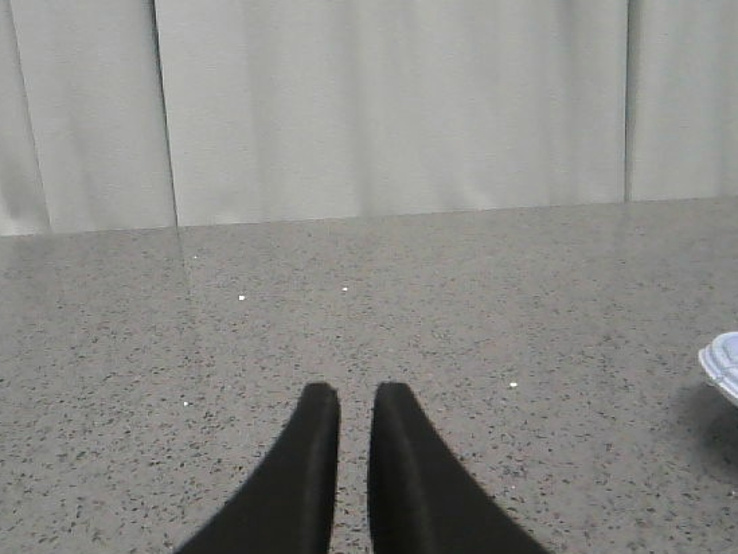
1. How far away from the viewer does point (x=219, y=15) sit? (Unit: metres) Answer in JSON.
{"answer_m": 0.561}
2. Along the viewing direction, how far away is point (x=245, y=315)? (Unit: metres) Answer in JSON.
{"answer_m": 0.438}
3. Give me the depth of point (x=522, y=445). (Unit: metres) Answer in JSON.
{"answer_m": 0.294}
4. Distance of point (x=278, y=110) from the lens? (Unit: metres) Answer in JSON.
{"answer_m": 0.601}
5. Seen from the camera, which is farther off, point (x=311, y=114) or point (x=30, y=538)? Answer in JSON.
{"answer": "point (x=311, y=114)"}
